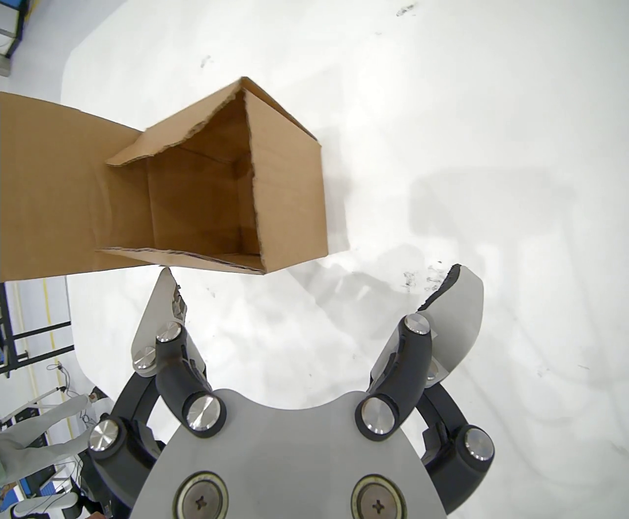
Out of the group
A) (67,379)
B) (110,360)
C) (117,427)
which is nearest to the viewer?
(117,427)

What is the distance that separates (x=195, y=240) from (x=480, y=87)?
201mm

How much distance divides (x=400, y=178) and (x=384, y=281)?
0.219 feet

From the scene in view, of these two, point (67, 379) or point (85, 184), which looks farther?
point (67, 379)

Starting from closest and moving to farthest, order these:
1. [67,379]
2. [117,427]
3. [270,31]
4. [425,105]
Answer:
[117,427] → [425,105] → [270,31] → [67,379]

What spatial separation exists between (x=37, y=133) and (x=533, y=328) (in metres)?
0.267

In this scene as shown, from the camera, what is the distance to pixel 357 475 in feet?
0.157

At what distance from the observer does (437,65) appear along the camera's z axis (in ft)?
0.416

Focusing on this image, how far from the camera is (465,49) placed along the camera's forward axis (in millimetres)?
119

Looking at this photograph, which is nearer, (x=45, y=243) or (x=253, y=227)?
(x=45, y=243)

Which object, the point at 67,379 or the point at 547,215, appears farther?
the point at 67,379

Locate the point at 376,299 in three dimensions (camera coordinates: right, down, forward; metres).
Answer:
(0.053, 0.031, 0.159)

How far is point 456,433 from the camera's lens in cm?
6.5

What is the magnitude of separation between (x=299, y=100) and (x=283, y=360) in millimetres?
206

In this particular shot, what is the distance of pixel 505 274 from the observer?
0.400 ft

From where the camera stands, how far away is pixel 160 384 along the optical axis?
6.8 cm

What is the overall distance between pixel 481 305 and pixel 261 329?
0.171 meters

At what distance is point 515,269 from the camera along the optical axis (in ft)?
0.392

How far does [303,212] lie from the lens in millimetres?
141

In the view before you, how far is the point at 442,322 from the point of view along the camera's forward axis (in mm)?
74

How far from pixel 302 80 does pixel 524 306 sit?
20.2 centimetres

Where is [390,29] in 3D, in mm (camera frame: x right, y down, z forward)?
(59, -140, 136)

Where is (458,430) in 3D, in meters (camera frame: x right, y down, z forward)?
(0.049, 0.053, 0.066)
